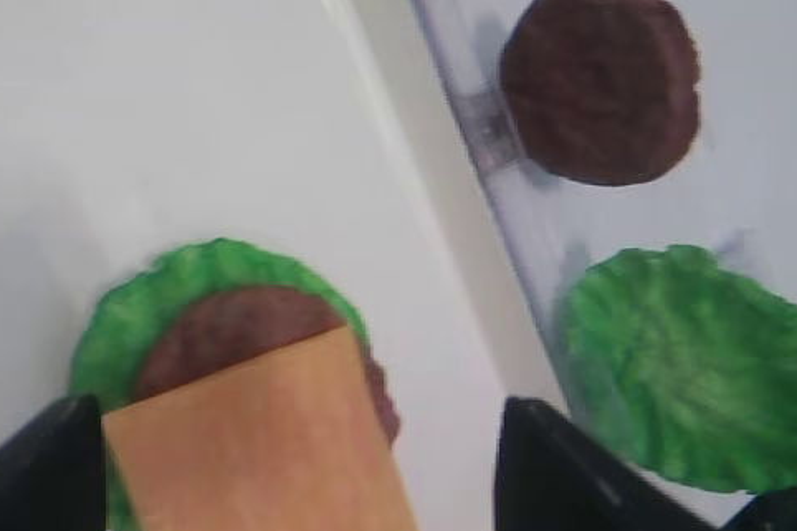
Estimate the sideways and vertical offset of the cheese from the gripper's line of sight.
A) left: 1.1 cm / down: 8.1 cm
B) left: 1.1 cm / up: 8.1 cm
A)
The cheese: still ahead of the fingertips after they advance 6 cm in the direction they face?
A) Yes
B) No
A)
